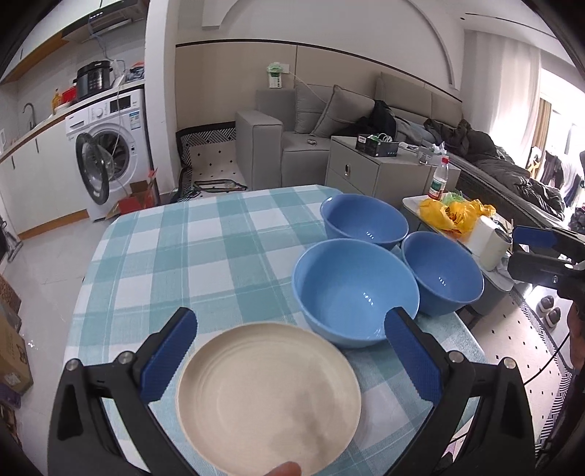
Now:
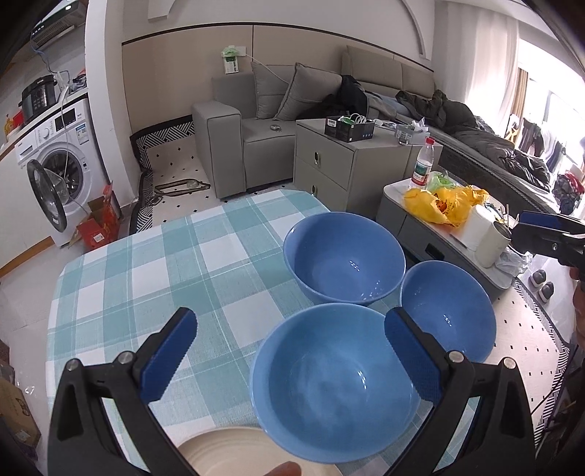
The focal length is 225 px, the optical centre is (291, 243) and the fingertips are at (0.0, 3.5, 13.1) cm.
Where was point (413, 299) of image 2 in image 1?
[414, 263]
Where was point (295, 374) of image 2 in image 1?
[320, 297]
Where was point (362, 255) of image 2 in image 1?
[378, 229]
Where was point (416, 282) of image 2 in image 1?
[416, 248]
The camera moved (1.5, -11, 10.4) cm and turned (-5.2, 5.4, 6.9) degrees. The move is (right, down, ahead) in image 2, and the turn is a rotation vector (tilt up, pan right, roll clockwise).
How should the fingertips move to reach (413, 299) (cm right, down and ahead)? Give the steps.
Match in image 1: (414, 263)
Lens distortion: too large to triangulate
Estimated depth: about 29.1 cm
Right of the camera: about 18.2 cm
Down from the camera: about 8.4 cm
From the fingertips = (right, down, depth) - fingertips = (18.2, 8.4, 29.1) - (0.0, 3.5, 13.1) = (18.2, 4.9, 16.0) cm
Would closing now pinch that exact spot? no
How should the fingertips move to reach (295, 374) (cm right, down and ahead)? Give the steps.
Match in image 1: (320, 297)
Lens distortion: too large to triangulate
Estimated depth: about 23.8 cm
Right of the camera: about 0.5 cm
Down from the camera: about 15.8 cm
From the fingertips = (right, down, depth) - fingertips = (0.5, 15.8, 23.8) - (0.0, 3.5, 13.1) = (0.5, 12.3, 10.7) cm
Would closing now pinch that exact spot? no
